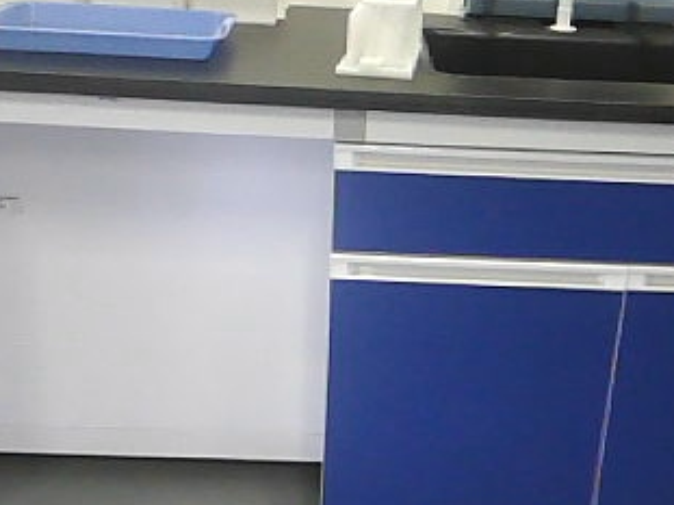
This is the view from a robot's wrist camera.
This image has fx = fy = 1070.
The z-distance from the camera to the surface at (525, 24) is 184.6 cm.
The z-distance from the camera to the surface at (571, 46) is 177.1 cm.
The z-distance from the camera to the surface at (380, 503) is 150.2 cm.
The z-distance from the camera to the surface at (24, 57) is 136.9 cm.
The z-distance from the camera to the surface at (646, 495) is 147.1 cm.
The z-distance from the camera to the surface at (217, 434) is 186.8 cm.
